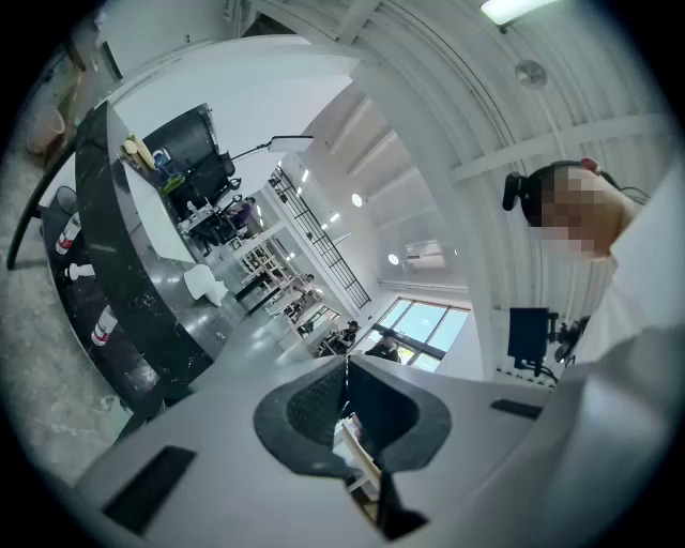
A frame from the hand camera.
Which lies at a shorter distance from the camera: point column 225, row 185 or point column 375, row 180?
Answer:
Should be point column 225, row 185.
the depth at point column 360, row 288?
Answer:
The camera is 7.85 m from point column 360, row 288.
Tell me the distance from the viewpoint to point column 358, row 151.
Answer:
5.62 m or so.
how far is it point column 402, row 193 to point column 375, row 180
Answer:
Estimated: 1.39 m.
